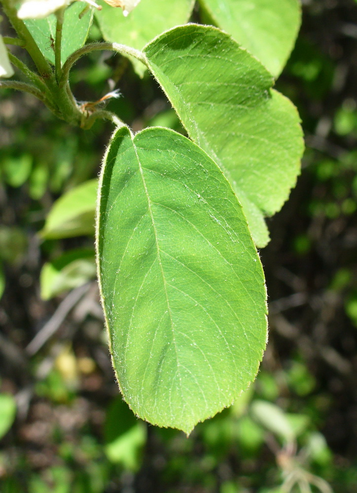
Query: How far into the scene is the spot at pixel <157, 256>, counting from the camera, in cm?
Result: 8.9 cm
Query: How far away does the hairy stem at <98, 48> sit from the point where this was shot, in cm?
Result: 9.1 cm
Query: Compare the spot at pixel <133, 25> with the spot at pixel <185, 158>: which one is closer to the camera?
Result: The spot at pixel <185, 158>
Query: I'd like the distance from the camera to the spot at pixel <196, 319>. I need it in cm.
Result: 8.9 cm
